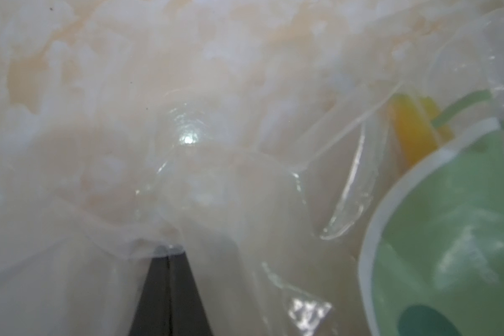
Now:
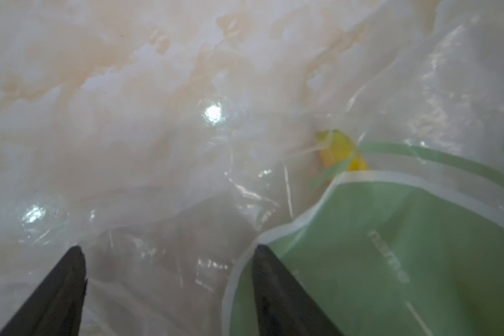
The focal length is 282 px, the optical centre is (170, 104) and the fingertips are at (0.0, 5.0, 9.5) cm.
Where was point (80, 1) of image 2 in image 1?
out of view
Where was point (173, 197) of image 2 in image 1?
[262, 123]
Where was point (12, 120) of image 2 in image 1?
[120, 11]
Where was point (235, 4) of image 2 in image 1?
out of view
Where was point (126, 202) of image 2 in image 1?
[217, 115]
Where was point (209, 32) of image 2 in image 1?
out of view
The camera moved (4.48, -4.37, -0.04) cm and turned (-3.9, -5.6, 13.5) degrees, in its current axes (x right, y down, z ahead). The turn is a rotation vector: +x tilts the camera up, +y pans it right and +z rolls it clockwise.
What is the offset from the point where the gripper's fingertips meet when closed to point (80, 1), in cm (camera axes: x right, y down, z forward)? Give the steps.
In image 1: out of view, so can't triangulate
Depth by eye ≈ 11.6 cm
Right of the camera ≈ -3.7 cm
Down from the camera ≈ -3.9 cm
Offset = (right, down, depth) - fingertips = (-3.7, -3.9, 11.6) - (0.0, 5.0, 9.5) = (-3.7, -8.9, 2.1) cm
Would closing now pinch that exact spot? no
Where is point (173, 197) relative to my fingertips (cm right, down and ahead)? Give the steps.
In image 1: (262, 123)
Lens distortion: small
Corrected for the turn = (262, 123) rotated by (3.9, 5.6, -13.5) degrees = (293, 78)
Disparity in x = 293 - 173 = 120 px
Pixels from centre = 293 - 170 = 123 px
Depth = (focal length × move right - pixels from centre × move ahead) / disparity = (282 × 4.48 - 123 × (-0.04)) / 120 = (1263.36 - (-4.92)) / 120 = 1268.28 / 120 = 10.6 cm
Right of the camera ≈ 0.1 cm
Down from the camera ≈ 3.2 cm
Offset = (right, down, depth) - fingertips = (0.1, 3.2, 10.6) - (0.0, 5.0, 9.5) = (0.1, -1.8, 1.1) cm
Would closing now pinch that exact spot? no
